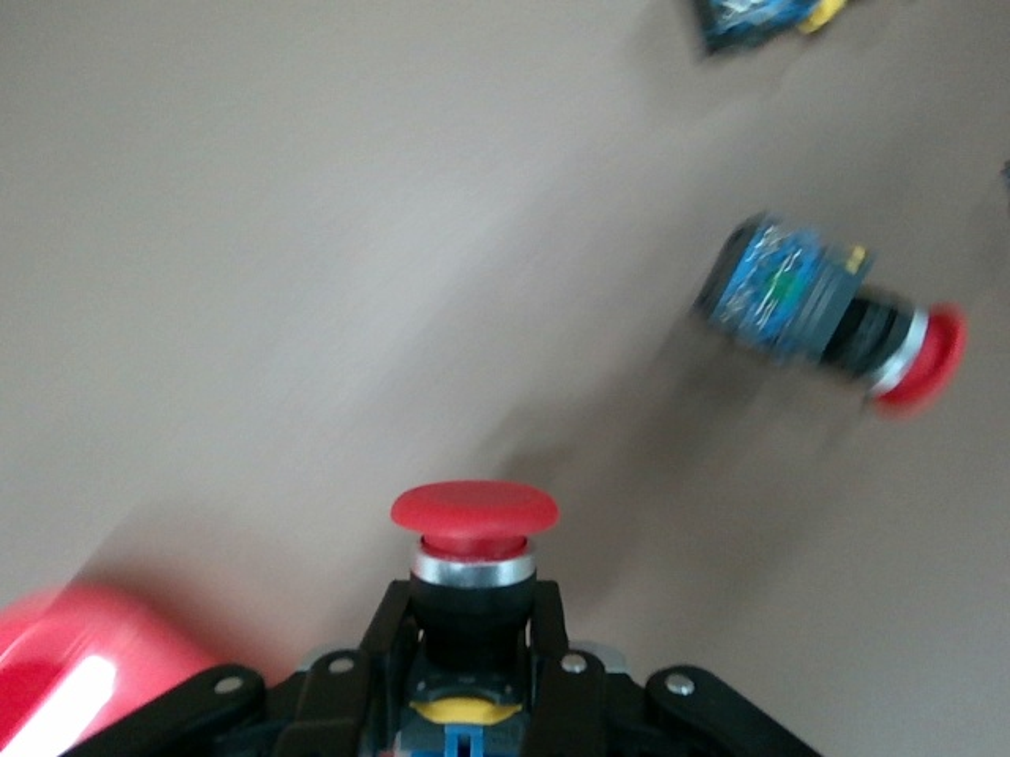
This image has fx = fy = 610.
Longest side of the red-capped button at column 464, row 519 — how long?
3.7cm
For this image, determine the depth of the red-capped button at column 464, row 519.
13.0cm
